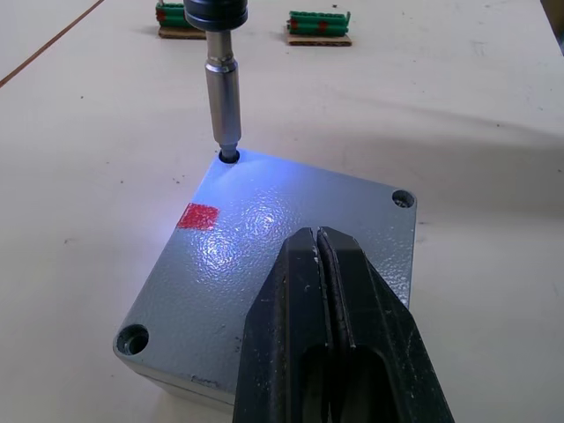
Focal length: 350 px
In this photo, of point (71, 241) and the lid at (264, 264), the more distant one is point (71, 241).
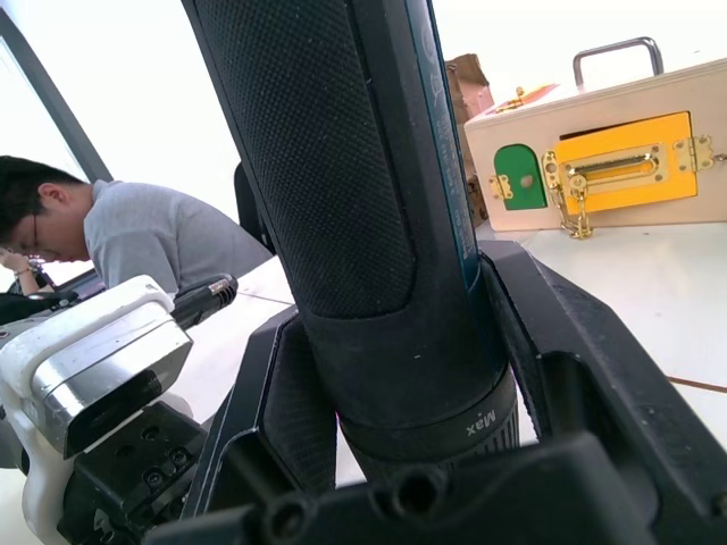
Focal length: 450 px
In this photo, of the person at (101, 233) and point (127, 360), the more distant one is the person at (101, 233).
